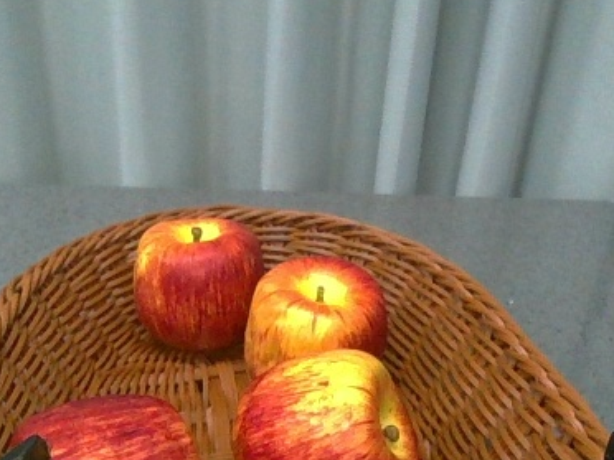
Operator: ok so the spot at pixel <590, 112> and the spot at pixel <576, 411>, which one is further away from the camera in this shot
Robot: spot at pixel <590, 112>
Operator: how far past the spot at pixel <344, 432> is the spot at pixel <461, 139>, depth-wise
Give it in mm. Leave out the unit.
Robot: 440
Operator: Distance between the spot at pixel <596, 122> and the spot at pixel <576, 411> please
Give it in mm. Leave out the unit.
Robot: 461
